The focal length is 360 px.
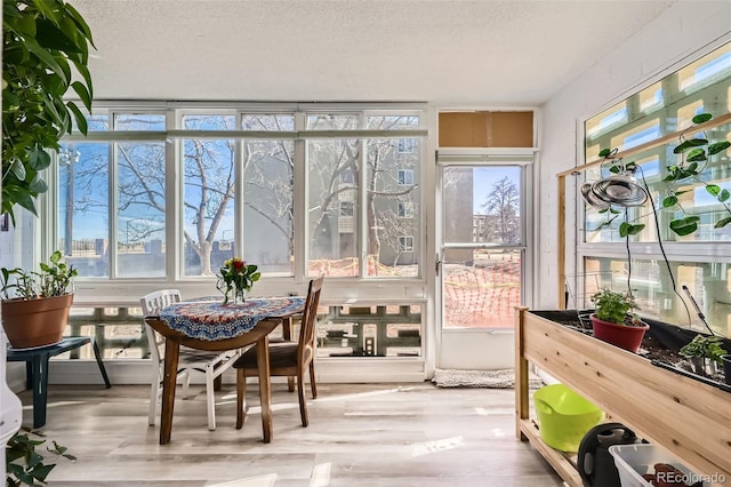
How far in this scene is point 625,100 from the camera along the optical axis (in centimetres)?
221

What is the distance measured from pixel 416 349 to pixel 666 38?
260cm

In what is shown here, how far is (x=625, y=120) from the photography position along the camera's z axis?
2217mm

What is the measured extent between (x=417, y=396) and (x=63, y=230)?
128 inches

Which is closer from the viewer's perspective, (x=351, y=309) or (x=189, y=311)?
(x=189, y=311)

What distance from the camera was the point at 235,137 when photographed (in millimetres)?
2994

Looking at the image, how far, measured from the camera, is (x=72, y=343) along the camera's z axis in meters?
2.62

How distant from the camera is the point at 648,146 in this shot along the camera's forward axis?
1.69 m

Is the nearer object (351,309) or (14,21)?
(14,21)

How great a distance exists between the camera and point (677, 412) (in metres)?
1.12

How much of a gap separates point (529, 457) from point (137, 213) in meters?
3.40

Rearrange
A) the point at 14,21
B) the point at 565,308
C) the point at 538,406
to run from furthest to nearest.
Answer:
the point at 565,308
the point at 538,406
the point at 14,21

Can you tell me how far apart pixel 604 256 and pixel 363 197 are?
71.9 inches

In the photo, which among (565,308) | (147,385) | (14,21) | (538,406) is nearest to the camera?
(14,21)

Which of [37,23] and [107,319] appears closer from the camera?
[37,23]

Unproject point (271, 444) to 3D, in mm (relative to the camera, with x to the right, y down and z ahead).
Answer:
(-558, 1187, 2109)

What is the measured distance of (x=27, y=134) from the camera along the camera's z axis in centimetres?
77

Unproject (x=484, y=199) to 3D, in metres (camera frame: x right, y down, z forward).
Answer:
(1.07, -0.39, 3.18)

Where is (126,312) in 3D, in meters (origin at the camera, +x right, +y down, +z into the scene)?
(-2.03, 0.59, 3.02)

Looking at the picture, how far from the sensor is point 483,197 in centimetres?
318

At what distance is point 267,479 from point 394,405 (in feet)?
3.47

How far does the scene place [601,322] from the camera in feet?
5.27

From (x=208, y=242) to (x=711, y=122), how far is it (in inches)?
128
